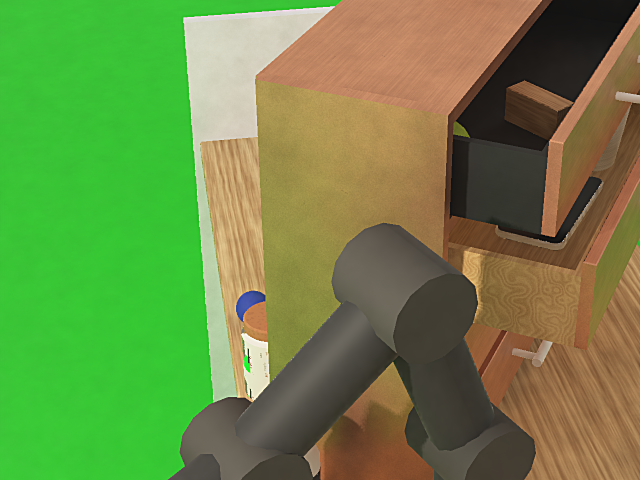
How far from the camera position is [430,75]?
3.746ft

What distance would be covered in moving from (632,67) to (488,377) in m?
0.348

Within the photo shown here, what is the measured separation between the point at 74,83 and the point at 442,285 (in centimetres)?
293.9

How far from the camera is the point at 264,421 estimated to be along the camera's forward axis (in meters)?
1.063

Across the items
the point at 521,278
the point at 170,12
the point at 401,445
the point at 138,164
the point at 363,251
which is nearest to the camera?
the point at 363,251

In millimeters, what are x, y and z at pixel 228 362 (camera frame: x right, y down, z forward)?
(-157, 210, 2239)

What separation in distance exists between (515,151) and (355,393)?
243 millimetres

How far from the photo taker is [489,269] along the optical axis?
116.5 centimetres

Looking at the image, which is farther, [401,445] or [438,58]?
[401,445]

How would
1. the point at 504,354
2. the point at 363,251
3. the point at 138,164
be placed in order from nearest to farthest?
the point at 363,251
the point at 504,354
the point at 138,164

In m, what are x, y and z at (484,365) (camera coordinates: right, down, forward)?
(0.170, 0.130, 1.353)

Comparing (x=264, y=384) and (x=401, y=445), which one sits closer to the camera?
(x=401, y=445)

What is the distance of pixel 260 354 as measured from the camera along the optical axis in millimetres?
1427

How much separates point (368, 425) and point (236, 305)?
34.9 cm

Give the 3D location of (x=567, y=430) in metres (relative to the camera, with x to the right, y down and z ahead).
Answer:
(0.270, 0.208, 1.427)

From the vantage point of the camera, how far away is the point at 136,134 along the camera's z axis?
11.490ft

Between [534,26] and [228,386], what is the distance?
100.4 cm

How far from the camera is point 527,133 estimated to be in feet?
4.181

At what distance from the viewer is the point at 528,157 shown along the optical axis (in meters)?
1.091

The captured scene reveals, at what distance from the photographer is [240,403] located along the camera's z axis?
44.05 inches

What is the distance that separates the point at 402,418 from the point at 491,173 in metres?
0.284

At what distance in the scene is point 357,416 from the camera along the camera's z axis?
1292mm
